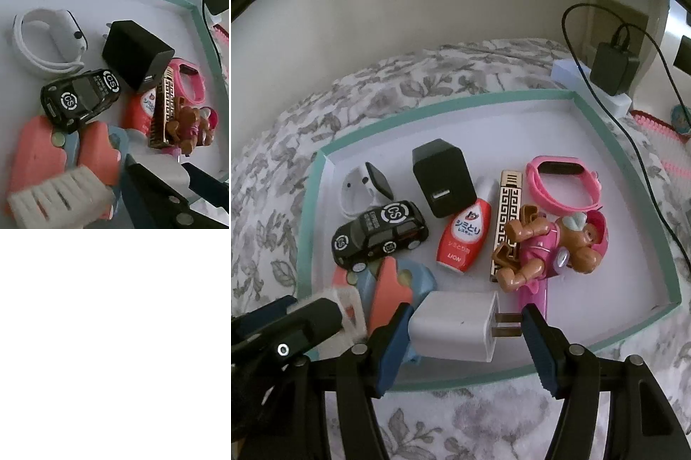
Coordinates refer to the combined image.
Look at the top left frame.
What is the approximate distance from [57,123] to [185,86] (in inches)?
7.48

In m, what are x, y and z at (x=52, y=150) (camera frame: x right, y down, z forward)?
(-0.039, 0.023, 0.147)

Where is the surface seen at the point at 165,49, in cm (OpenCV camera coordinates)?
(4.2, -4.9, 18.0)

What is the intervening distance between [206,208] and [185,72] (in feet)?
0.55

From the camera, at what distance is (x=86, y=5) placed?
0.718 ft

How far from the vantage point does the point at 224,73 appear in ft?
1.23

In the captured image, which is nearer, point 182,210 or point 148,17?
point 182,210

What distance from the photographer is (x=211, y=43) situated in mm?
304

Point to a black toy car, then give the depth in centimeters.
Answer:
(81, 99), 15.0 centimeters

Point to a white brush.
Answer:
(59, 209)

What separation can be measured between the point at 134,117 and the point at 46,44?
0.303 feet

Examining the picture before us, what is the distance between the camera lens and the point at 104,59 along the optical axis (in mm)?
215

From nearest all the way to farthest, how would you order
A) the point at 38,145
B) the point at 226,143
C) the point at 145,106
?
the point at 38,145 < the point at 145,106 < the point at 226,143

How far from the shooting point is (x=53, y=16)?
0.17 metres

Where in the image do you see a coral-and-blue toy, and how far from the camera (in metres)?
[55,154], 0.148 metres

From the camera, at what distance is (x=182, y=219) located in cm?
7.8

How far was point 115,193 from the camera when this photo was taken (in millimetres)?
169

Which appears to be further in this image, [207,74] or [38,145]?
[207,74]

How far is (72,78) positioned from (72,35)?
34mm

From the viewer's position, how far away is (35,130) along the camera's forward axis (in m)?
0.14
